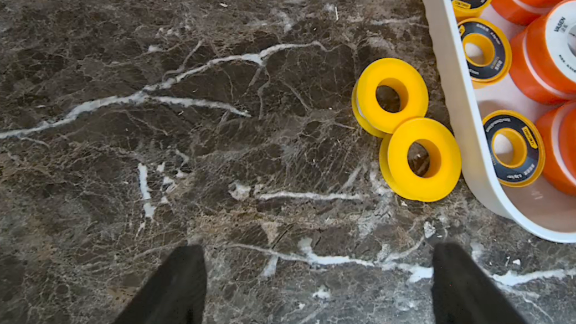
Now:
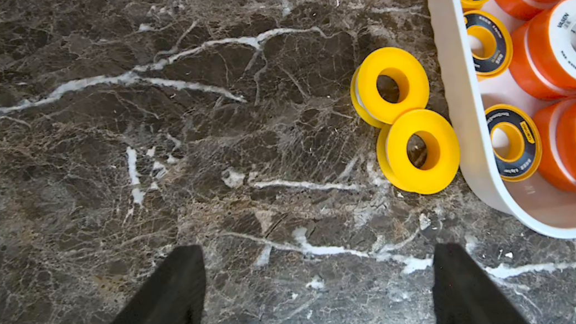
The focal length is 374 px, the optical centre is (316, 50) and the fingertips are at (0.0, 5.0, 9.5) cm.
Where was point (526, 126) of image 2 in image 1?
[528, 131]
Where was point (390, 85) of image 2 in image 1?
[390, 95]
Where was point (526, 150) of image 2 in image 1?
[529, 156]
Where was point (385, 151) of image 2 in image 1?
[386, 160]
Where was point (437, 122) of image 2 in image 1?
[437, 129]
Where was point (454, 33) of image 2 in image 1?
[450, 42]
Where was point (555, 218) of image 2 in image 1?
[560, 223]
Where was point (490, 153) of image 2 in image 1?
[488, 158]
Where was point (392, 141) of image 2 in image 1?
[393, 150]
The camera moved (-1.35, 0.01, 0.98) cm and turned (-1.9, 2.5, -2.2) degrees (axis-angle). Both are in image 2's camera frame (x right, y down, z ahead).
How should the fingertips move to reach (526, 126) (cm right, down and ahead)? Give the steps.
Match in image 1: (528, 131)
Lens distortion: small
With the camera's turn undone = (528, 131) rotated by (1.9, -2.5, 2.2) degrees = (503, 124)
Parallax in x = 503 - 526 = -23 px
Pixels from centre = 503 - 316 = 187 px
Depth = (focal length × move right - pixels from centre × move ahead) / parallax = (374 × (-1.35) - 187 × 0.98) / (-23) = (-504.9 - 183.26) / (-23) = -688.16 / (-23) = 29.9 cm
Right of the camera ≈ 16.9 cm
Down from the camera ≈ 5.7 cm
Offset = (right, down, depth) - fingertips = (16.9, 5.7, 29.9) - (0.0, 5.0, 9.5) = (16.9, 0.7, 20.4) cm
Between the fingers? no
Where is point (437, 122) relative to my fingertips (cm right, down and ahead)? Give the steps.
Match in image 1: (437, 129)
Lens distortion: small
With the camera's turn undone = (437, 129) rotated by (1.9, -2.5, 2.2) degrees = (416, 119)
Parallax in x = 416 - 437 = -21 px
Pixels from centre = 416 - 316 = 100 px
Depth = (focal length × move right - pixels from centre × move ahead) / parallax = (374 × (-1.35) - 100 × 0.98) / (-21) = (-504.9 - 98) / (-21) = -602.9 / (-21) = 28.7 cm
Right of the camera ≈ 9.3 cm
Down from the camera ≈ 5.2 cm
Offset = (right, down, depth) - fingertips = (9.3, 5.2, 28.7) - (0.0, 5.0, 9.5) = (9.3, 0.2, 19.2) cm
Between the fingers? no
